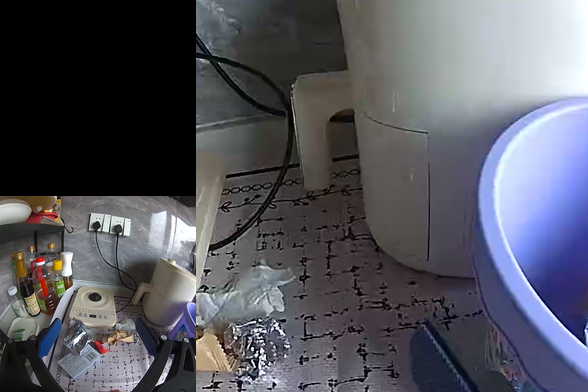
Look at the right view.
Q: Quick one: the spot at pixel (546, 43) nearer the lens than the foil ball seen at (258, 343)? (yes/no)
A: Yes
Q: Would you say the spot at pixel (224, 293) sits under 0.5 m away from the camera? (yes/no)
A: Yes
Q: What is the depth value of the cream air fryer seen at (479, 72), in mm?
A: 251 mm
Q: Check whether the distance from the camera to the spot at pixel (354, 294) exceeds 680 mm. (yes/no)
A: No
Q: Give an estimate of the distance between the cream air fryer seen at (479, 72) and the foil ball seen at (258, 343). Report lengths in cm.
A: 21.6 cm
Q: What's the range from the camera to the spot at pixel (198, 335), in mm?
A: 275 mm
